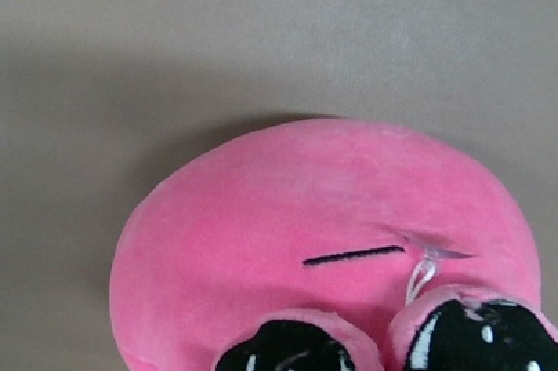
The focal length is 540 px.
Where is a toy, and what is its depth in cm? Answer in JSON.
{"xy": [326, 259], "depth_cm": 17.5}
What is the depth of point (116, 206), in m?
0.296
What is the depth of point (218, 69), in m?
0.277
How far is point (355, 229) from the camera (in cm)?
18.1
